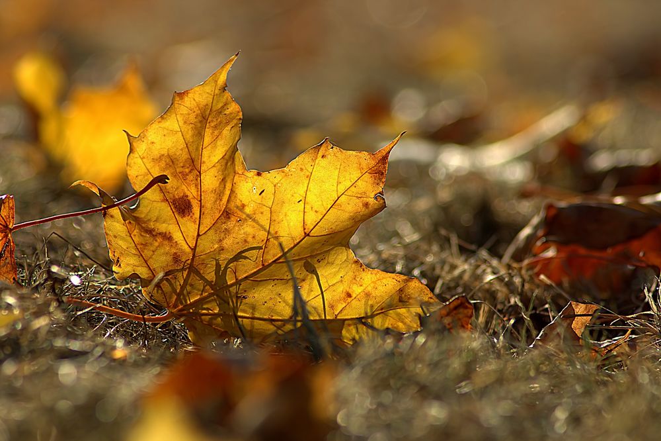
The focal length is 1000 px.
Does the yellow maple leaf near (252, 229) measure wider than 0.067 m across? Yes or no?
Yes.
What's the camera depth reading for the leaf stem near (93, 210)?
0.333 m.
I'm wondering how far the brown leaf fragment near (567, 326) is from the yellow maple leaf near (252, 229).
0.117 m.
